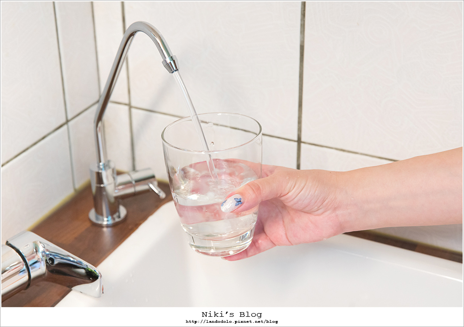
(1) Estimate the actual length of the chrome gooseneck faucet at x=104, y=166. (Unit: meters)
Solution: 0.209 m.
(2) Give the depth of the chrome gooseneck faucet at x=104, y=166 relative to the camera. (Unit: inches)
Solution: 27.4 in.
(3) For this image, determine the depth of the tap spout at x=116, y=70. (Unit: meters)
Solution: 0.645 m.
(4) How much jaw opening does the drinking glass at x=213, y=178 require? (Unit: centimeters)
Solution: 7.4 cm.
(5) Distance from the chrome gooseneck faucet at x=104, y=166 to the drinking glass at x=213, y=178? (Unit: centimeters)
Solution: 17.6 cm.
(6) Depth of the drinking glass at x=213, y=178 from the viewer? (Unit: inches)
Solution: 22.1 in.
